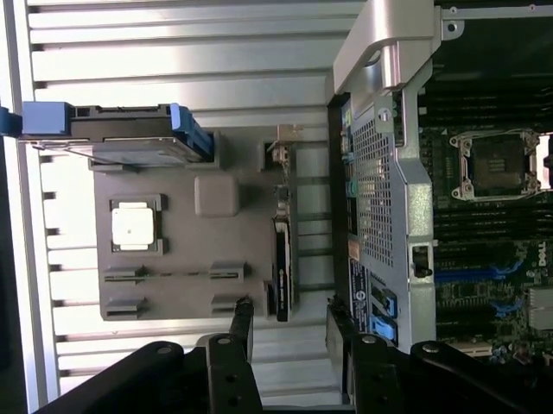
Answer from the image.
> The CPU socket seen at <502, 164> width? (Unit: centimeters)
8.9 cm
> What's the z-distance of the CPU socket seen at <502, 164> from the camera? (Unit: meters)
0.359 m
